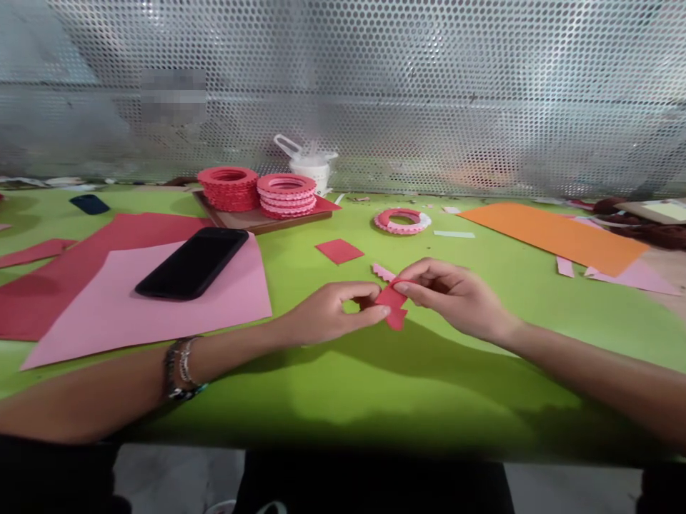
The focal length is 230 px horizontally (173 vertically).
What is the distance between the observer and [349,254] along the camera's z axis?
0.383 m

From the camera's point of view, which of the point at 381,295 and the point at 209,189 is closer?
the point at 381,295

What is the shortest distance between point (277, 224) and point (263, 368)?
329 mm

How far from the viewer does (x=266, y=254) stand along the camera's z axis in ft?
1.271

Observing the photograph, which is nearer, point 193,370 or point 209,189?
point 193,370

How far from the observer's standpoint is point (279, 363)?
0.216 metres

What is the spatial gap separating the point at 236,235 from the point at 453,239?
395 mm

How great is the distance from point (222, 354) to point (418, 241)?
364 mm

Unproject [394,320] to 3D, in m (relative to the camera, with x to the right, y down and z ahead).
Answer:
(0.048, 0.078, 0.208)

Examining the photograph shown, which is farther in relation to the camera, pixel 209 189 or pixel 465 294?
pixel 209 189

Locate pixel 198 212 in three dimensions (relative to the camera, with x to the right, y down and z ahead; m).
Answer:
(-0.304, -0.126, 0.500)

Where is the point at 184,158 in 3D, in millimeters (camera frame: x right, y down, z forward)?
(-615, -512, 923)

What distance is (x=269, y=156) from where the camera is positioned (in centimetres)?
92.4

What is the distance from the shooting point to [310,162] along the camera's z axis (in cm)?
52.7

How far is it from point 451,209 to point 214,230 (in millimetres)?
528

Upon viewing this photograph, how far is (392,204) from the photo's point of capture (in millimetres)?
580

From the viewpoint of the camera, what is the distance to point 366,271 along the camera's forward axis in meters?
0.341

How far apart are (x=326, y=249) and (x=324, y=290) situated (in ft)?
0.662

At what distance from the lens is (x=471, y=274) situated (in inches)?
7.40

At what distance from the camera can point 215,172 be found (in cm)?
49.1

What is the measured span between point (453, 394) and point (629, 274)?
1.373 ft
